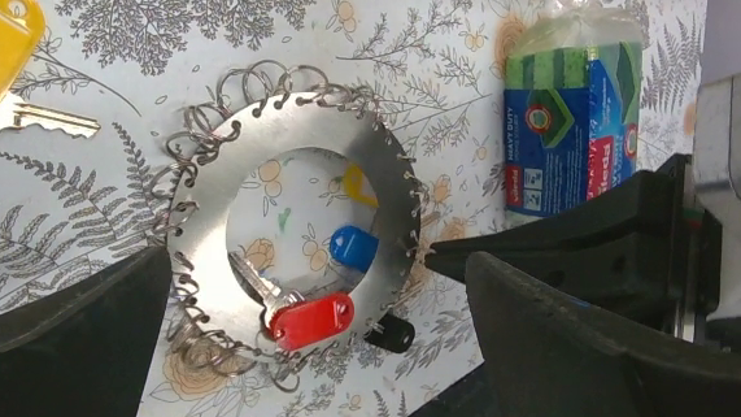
Input: What left-right shift would put the TCP in line with the blue key at (354,247), in millimeters?
Output: 20 mm right
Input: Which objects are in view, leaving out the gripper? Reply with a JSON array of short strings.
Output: ["metal ring with small wire loops", "key with red tag", "blue tag", "black tag", "yellow tags", "key by the yellow tag at the left edge", "pack of green sponges"]
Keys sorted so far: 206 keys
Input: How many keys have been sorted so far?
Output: 206 keys
Input: From the wrist camera view, how far is the blue-green packet at (565,107) from the fingertips, in millimeters?
Output: 251 mm
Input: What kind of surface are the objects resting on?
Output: They are on a white surface printed with flowers, ferns and leaves.
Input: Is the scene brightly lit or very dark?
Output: Brightly lit
Input: Tell me how far into the scene the red key at (312,318) sits, measured from the camera. Answer in millimeters.
Output: 263 mm
